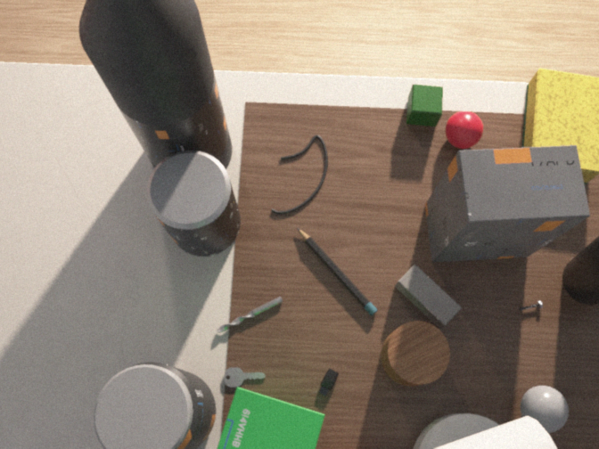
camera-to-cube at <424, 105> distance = 662mm
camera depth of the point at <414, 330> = 578mm
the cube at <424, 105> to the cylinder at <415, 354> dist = 263mm
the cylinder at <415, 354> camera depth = 572mm
